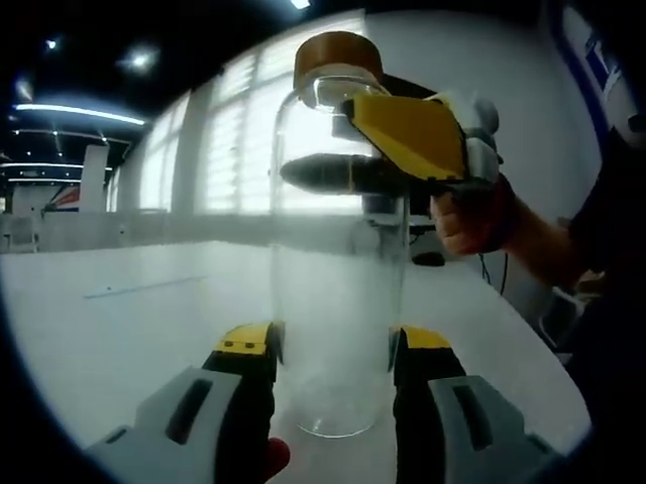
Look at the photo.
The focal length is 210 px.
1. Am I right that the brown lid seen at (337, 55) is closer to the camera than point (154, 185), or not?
Yes
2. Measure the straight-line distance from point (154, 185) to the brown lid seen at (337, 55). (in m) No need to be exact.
3.50m
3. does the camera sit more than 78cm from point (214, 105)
Yes
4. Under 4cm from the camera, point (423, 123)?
No
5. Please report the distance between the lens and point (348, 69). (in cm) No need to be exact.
8cm
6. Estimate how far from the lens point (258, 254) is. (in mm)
726mm
